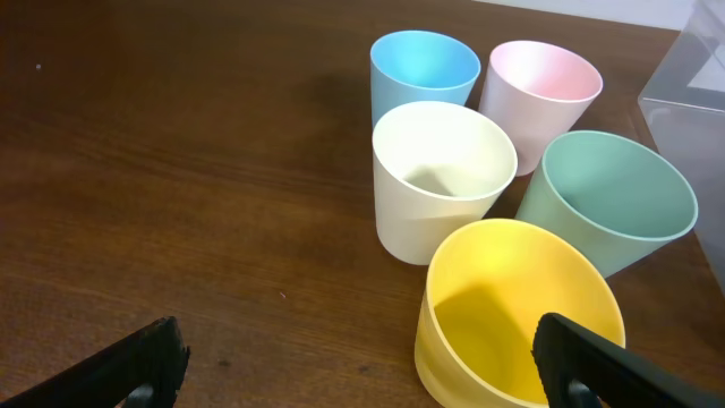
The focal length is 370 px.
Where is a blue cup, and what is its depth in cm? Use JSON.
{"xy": [424, 64], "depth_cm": 28.5}
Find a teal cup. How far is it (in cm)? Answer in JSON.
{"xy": [610, 197], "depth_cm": 23.1}
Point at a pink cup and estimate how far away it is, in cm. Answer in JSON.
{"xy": [545, 83], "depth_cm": 28.6}
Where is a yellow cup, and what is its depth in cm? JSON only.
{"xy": [510, 273], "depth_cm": 18.4}
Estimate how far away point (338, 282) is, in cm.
23.5
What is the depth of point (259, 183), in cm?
28.4
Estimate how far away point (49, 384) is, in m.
0.061
